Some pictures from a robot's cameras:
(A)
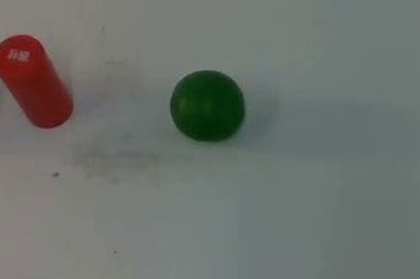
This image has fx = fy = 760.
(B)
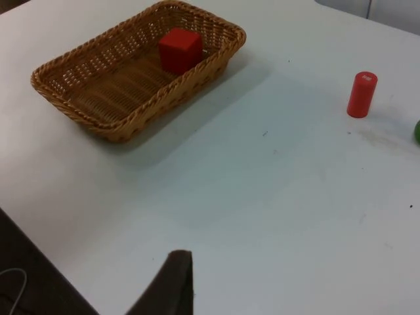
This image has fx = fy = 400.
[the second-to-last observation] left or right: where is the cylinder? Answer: Left
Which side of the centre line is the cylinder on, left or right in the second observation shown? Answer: Right
